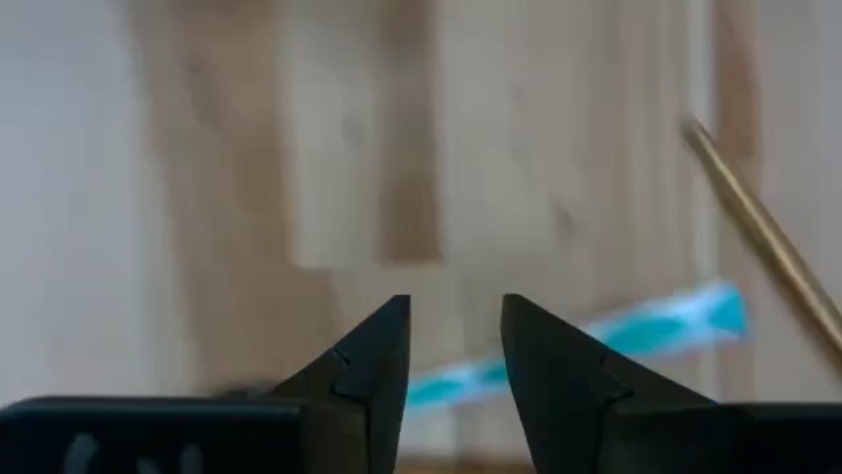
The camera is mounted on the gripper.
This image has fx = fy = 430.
The side offset from the fingertips to the pale blue utensil near (659, 327) works out to 0.064 meters to the right.
Measured from the fingertips in the gripper frame, the tan utensil near (771, 244) lies 0.101 meters to the right, 0.008 meters up and 0.030 meters forward.
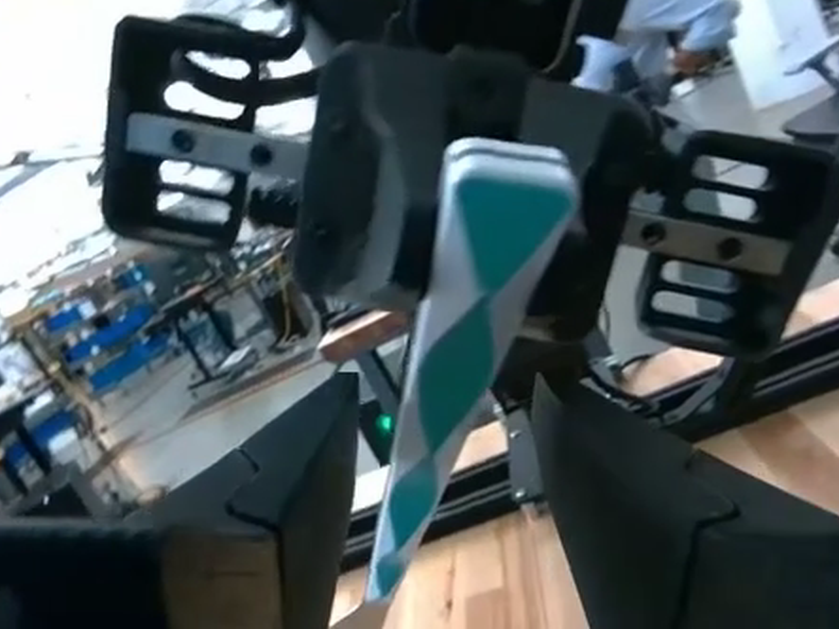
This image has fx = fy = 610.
The side offset from the fingertips to the teal-and-white patterned utensil near (450, 365) works out to 0.003 meters to the left.
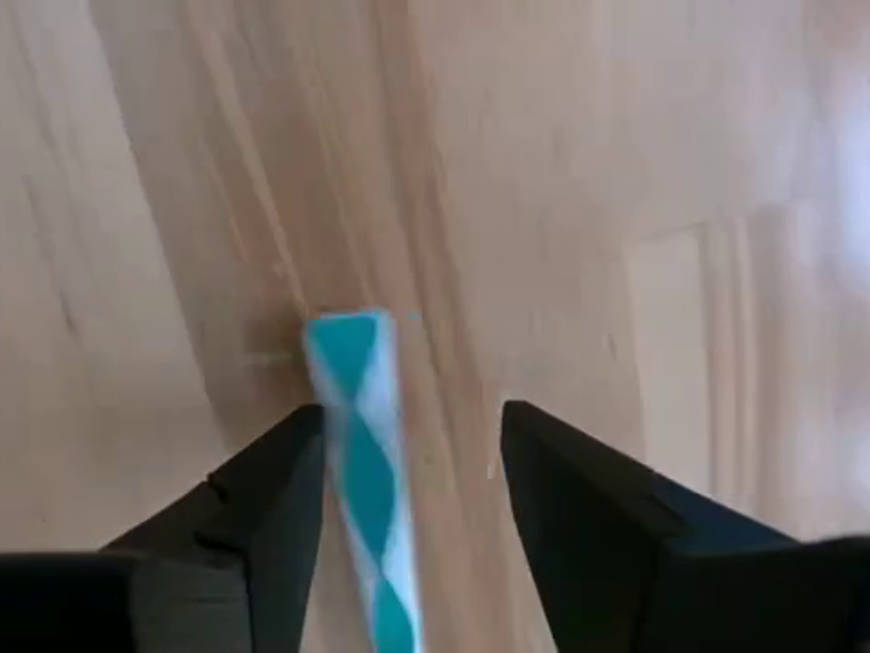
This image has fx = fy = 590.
The side offset from the fingertips to the teal-striped utensil near (354, 390) works out to 0.012 meters to the left.
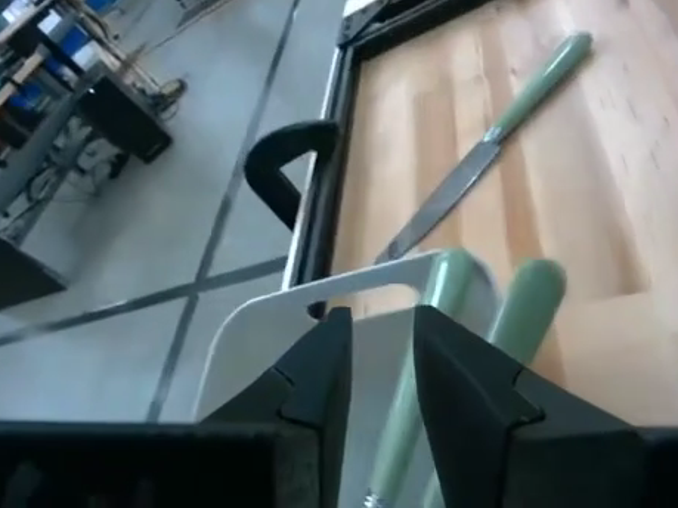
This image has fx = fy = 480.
The side offset from the fingertips to the green-handled knife near (489, 139) works out to 0.089 meters to the right.
